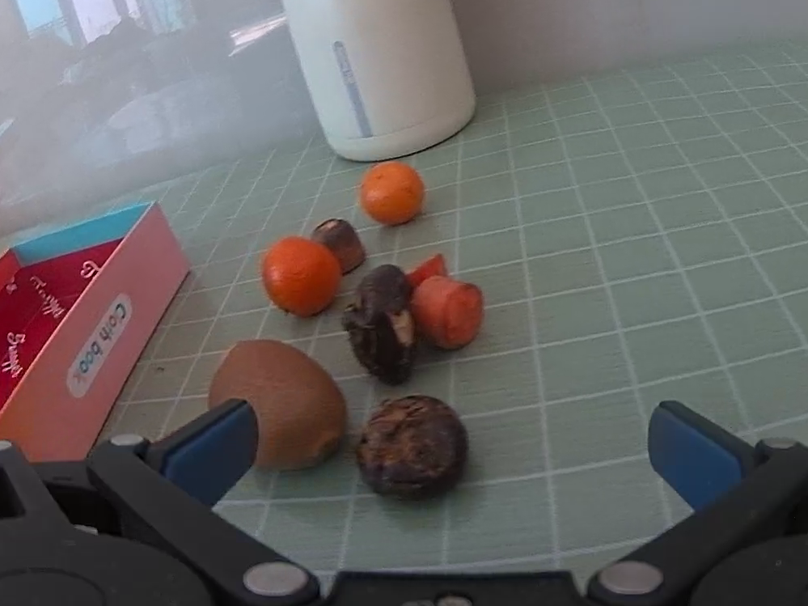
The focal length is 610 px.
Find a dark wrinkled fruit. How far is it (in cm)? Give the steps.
Location: (412, 450)
Edges: (357, 447), (467, 447)
Apparent size = 467 − 357 = 110 px
Actual size ≈ 3.8 cm
Depth = focal length × actual size ÷ apparent size = 610 × 3.8 ÷ 110 = 21.1 cm
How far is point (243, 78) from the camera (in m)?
0.564
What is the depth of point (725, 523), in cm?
6.5
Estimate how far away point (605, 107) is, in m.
0.442
